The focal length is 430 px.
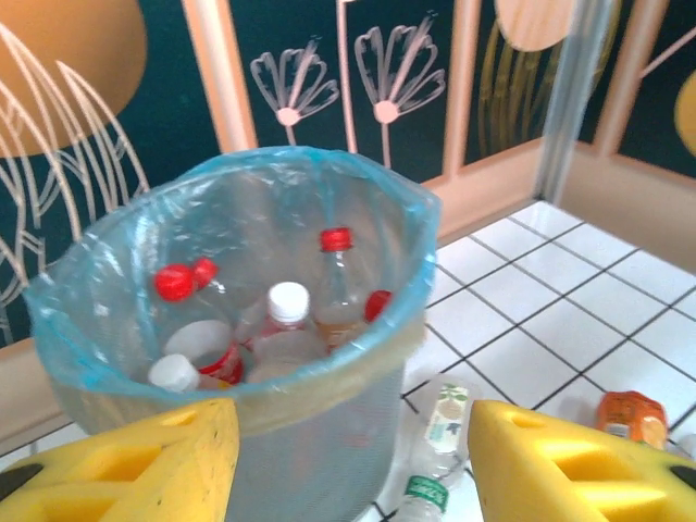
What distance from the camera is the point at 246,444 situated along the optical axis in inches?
9.92

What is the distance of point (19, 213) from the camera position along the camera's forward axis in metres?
0.421

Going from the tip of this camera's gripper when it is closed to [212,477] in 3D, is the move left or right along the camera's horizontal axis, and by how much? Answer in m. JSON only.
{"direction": "left", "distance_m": 0.026}

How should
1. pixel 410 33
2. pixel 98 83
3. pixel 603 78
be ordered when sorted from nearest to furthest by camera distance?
pixel 98 83 < pixel 410 33 < pixel 603 78

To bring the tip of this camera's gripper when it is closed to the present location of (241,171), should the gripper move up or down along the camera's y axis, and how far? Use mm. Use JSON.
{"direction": "up", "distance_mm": 118}

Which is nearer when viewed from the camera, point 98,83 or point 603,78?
point 98,83

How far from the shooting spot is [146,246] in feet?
1.211

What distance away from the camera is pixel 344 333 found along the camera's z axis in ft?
1.285

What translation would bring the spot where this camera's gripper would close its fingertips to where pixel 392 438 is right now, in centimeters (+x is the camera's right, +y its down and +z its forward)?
(4.1, 12.9, 30.5)

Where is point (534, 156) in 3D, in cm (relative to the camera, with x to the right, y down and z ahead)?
(36.7, -20.9, 83.3)

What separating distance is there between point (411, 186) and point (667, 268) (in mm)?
567

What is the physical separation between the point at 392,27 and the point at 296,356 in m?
0.423

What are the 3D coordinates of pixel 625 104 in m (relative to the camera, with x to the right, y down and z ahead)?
(0.464, -0.263, 0.706)

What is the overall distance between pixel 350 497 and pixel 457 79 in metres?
0.564

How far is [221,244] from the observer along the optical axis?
0.431m

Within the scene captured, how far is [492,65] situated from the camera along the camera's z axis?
654mm

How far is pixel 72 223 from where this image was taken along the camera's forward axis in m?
0.451

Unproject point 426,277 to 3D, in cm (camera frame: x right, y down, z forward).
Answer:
(5.0, 0.9, 26.5)

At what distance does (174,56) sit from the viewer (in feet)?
1.390

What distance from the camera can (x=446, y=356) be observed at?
0.567 metres

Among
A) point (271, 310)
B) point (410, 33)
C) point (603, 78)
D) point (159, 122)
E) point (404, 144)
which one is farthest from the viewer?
point (603, 78)

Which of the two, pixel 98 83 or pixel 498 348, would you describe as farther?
pixel 498 348

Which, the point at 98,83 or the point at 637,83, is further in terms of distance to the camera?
the point at 637,83

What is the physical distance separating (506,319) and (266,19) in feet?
1.592

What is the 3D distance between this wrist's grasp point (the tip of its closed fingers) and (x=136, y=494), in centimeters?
4.7

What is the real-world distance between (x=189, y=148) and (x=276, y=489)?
0.359 meters

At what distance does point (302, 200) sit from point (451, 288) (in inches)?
13.67
